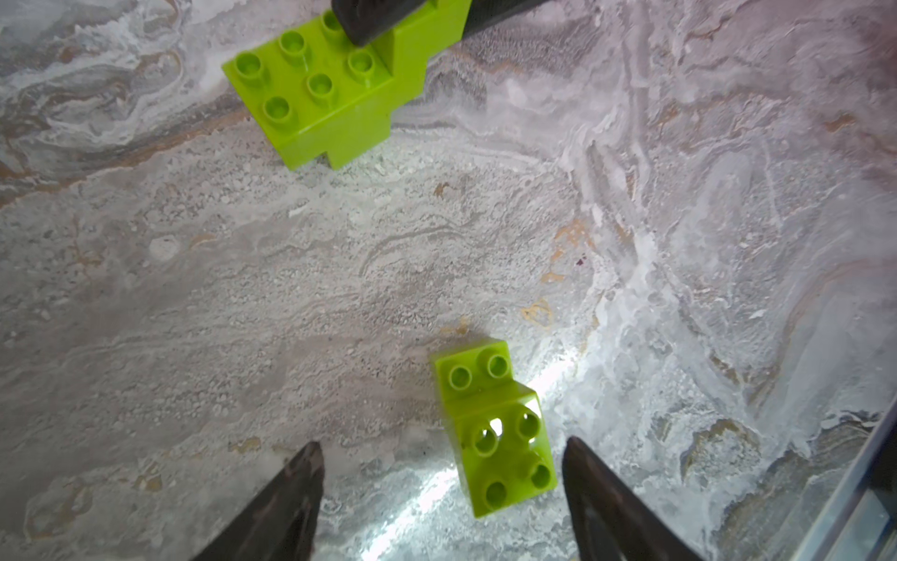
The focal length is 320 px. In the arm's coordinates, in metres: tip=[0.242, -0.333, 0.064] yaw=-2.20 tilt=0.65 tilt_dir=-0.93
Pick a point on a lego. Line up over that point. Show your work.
Lego: pixel (493, 410)
Going straight down, the gripper lands at: (421, 411)
Error right in the image ~ 0.021 m
Error up in the image ~ 0.008 m
Image right, in the arm's axes = (cos(yaw), sin(yaw)) = (cos(-2.20), sin(-2.20)) = (-0.589, -0.808)
Image up, in the arm's axes = (-sin(yaw), cos(yaw)) = (0.808, -0.589)
Move = error right * image right + error up * image up = 0.021 * (-0.589, -0.808) + 0.008 * (0.808, -0.589) = (-0.006, -0.022) m
New position = tip + move = (0.242, -0.333) + (-0.006, -0.022) = (0.236, -0.355) m
Distance to move = sqrt((-0.006)**2 + (-0.022)**2) = 0.023 m
Lined up before moving (within 0.02 m)? 0.023 >= 0.02, so no
